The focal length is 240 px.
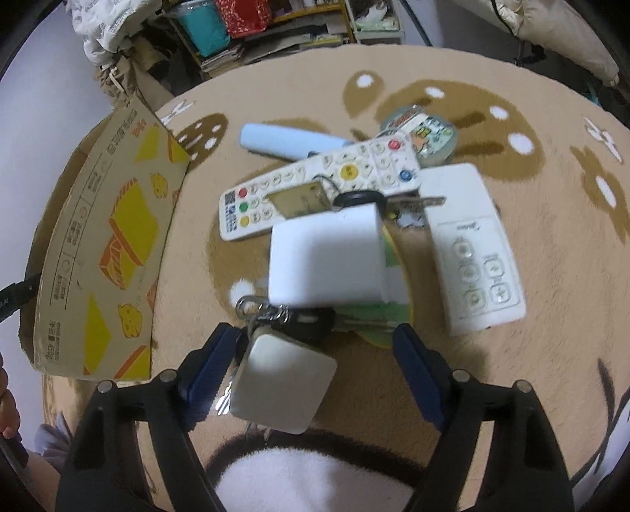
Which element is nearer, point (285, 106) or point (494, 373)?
point (494, 373)

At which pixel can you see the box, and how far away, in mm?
[110, 244], 137 mm

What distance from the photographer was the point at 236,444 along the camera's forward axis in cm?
12.5

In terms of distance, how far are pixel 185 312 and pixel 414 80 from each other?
0.326m

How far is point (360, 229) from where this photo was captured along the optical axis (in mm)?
119

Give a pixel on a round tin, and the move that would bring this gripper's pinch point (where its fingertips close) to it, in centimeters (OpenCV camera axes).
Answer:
[429, 134], offset (8.3, -12.8, 1.4)

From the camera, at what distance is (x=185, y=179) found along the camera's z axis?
0.751 ft

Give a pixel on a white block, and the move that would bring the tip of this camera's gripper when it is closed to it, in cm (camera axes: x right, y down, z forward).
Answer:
(327, 260), offset (0.6, -3.7, -0.8)

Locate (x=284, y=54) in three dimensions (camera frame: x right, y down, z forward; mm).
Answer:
(-122, -889, 753)

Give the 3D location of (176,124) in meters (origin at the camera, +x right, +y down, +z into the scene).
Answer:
(-0.221, -0.221, 0.299)

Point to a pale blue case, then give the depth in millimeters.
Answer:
[284,142], 180 millimeters

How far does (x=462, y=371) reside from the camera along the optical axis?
0.223 feet

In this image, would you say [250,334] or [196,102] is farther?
[196,102]

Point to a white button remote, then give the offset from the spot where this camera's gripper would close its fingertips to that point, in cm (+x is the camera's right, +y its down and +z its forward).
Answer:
(295,174), offset (-1.3, -9.6, 2.9)

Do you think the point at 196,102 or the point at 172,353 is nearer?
the point at 172,353

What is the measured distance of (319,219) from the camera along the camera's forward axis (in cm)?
12.9

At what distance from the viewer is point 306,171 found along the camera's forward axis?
0.511ft

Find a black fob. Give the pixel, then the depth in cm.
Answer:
(307, 319), 13.9 cm

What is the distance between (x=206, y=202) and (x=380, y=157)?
0.156 meters

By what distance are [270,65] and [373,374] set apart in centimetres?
44.1

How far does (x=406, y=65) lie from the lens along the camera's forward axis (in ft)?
0.712

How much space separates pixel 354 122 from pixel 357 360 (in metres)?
0.193

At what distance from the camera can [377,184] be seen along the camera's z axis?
0.138 meters
